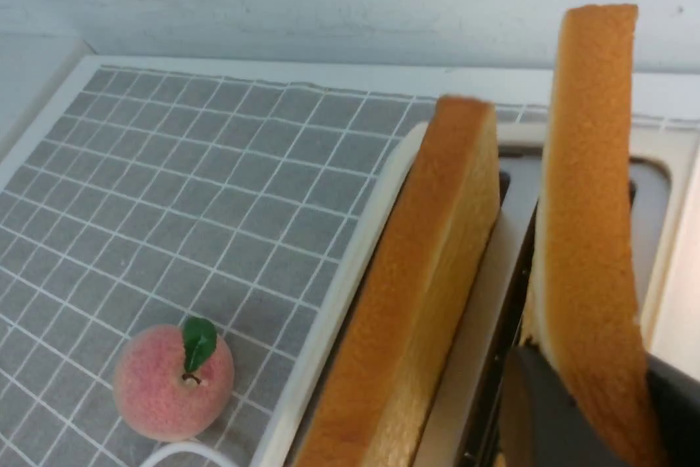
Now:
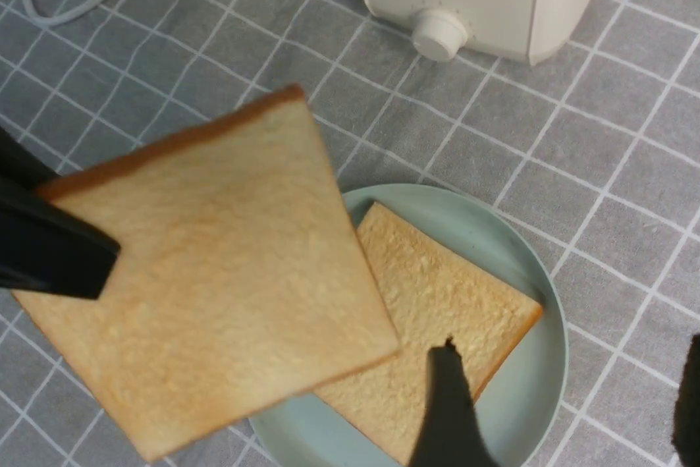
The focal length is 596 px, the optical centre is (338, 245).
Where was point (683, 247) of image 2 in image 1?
out of view
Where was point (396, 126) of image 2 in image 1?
out of view
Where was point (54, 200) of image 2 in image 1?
moved
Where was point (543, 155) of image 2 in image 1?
out of view
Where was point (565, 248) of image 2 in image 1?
out of view
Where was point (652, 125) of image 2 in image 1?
out of view
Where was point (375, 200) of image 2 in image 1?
out of view
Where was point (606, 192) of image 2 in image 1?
out of view
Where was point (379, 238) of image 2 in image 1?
out of view
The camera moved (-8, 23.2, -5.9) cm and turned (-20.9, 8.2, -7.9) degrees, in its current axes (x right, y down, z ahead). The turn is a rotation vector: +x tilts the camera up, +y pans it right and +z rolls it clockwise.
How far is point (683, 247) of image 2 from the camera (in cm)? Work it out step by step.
Match in image 1: out of view, so can't triangulate
Depth: about 33.0 cm
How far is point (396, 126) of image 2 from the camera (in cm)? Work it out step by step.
Match in image 1: out of view, so can't triangulate
Depth: about 39.1 cm
